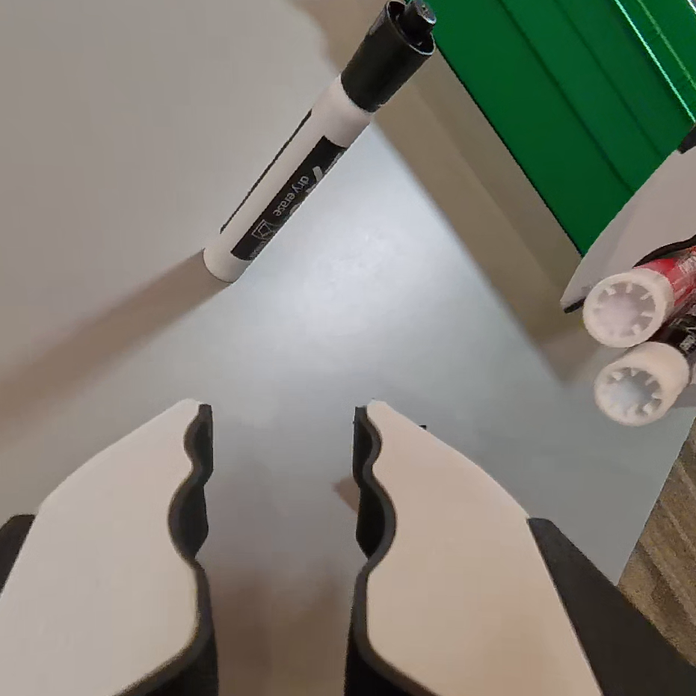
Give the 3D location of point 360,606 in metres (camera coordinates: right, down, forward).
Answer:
(0.001, 0.034, 0.074)

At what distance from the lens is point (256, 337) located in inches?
10.15

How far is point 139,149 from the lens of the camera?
26.6cm

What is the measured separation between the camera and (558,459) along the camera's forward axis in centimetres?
35.9

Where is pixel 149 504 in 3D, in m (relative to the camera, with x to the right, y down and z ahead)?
(-0.032, 0.025, 0.090)

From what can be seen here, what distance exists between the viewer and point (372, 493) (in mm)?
98

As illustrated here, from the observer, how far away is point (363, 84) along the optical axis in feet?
0.639

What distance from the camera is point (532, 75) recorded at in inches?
18.47

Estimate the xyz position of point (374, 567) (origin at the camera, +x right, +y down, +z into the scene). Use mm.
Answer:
(3, 32, 81)

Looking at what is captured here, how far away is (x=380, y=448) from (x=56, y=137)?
203mm

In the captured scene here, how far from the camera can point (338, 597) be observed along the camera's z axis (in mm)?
221

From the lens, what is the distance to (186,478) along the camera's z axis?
9.7 centimetres

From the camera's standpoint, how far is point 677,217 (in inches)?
8.14
